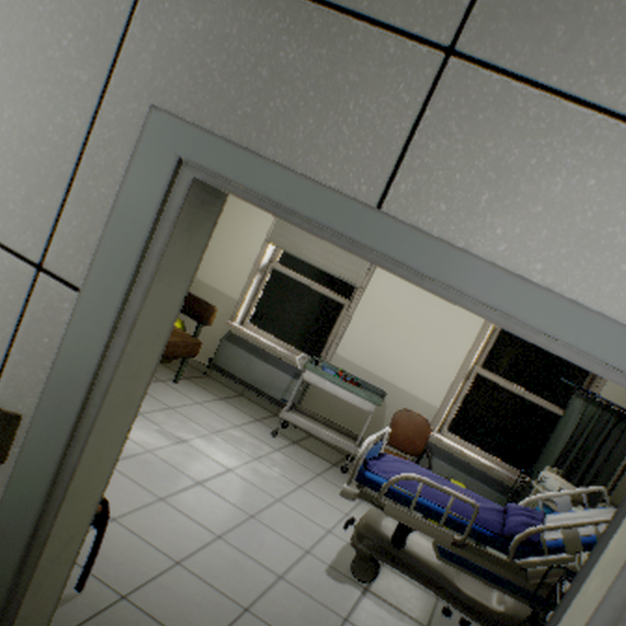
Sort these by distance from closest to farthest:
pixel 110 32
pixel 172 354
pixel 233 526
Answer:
pixel 110 32 < pixel 233 526 < pixel 172 354

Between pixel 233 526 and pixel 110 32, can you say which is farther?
pixel 233 526

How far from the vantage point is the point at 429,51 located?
1.56m

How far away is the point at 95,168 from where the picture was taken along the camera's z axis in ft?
6.22

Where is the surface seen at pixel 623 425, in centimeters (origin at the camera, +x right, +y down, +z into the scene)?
(300, 110, 549)

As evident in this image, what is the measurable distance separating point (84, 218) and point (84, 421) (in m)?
0.62

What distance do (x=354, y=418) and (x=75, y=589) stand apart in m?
4.18

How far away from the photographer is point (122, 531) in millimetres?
3522

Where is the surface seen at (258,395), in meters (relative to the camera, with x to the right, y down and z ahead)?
(-0.64, 1.03, 7.13)

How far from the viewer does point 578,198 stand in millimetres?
1416

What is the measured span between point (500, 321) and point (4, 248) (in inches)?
61.4

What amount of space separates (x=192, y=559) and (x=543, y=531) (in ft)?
7.24

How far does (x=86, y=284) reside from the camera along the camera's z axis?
6.07 feet

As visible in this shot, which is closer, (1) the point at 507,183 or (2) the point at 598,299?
(2) the point at 598,299

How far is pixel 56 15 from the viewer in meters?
1.96

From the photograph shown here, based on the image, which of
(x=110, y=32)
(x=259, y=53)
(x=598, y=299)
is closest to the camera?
(x=598, y=299)

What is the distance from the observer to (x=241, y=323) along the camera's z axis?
7.38m

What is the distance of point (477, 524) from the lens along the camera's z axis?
3.79 meters

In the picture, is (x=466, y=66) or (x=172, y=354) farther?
(x=172, y=354)

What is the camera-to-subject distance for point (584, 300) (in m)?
1.40

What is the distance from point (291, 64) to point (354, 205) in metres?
0.43

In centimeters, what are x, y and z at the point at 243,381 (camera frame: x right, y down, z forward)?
(-81, 84, 708)

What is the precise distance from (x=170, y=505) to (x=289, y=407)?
8.78ft
